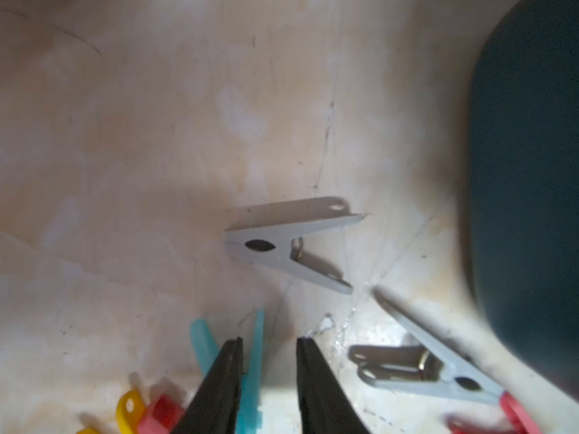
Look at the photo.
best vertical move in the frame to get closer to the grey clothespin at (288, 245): up
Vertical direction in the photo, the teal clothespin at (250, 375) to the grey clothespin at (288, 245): up.
